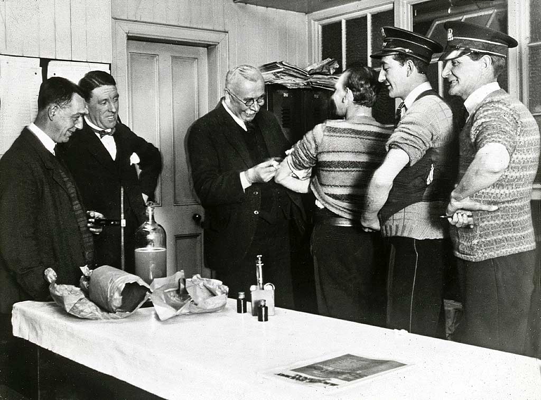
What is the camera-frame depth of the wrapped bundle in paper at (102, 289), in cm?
210.5
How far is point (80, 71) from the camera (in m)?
3.326
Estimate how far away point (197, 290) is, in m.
2.160
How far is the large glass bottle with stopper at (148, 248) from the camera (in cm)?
242.2
